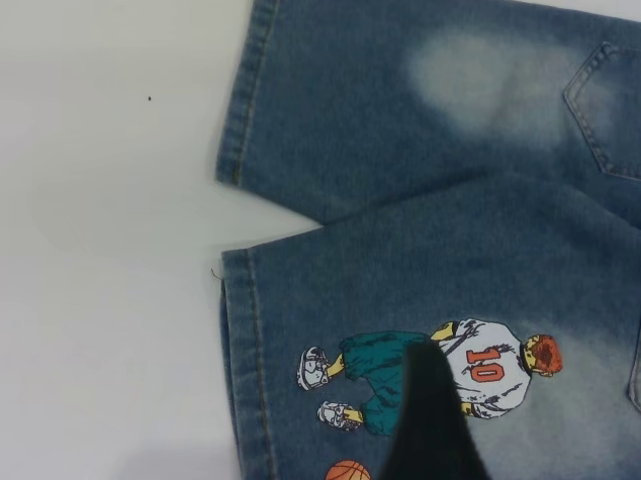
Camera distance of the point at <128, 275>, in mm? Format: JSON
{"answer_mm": 344}
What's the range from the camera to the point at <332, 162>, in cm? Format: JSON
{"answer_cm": 36.7}
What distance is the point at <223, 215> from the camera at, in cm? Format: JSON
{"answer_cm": 35.9}
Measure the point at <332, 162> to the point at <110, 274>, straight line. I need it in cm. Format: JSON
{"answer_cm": 14.0}
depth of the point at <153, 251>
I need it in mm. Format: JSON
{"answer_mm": 351}
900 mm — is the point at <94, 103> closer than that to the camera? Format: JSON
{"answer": true}
